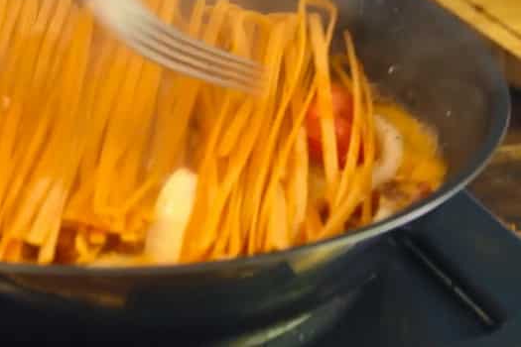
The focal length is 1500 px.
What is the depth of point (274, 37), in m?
0.534
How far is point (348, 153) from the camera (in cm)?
51.3
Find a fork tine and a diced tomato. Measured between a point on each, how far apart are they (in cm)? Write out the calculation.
Fork tine: at (192, 64), depth ≈ 49.4 cm
Diced tomato: at (339, 124), depth ≈ 53.7 cm
Difference in the image plane ≈ 5.7 cm
Depth difference = 53.7 - 49.4 = 4.3 cm
Distance = √(difference in the image plane² + depth difference²) = √(5.7² + 4.3²) = 7.1 cm
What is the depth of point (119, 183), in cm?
49.3
